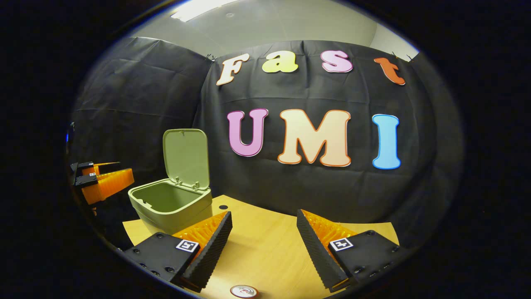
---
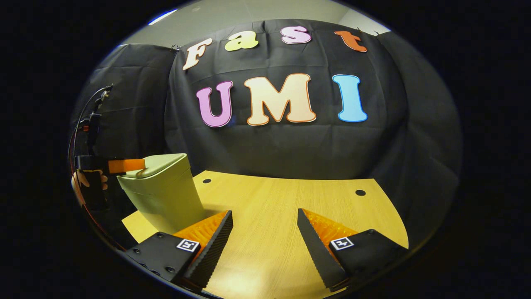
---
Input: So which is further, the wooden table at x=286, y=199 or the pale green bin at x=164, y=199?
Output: the wooden table
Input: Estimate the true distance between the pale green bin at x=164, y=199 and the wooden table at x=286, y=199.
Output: approximately 44.0 centimetres
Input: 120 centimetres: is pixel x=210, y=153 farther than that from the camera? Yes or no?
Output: no
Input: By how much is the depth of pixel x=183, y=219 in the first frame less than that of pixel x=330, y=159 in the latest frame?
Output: 41.4 centimetres
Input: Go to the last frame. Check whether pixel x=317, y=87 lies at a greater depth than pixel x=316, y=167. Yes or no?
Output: no
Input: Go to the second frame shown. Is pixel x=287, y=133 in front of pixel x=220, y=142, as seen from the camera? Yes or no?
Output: yes
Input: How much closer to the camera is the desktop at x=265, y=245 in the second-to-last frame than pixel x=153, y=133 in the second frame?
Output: 29.1 centimetres
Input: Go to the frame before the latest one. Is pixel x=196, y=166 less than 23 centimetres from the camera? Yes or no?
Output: no
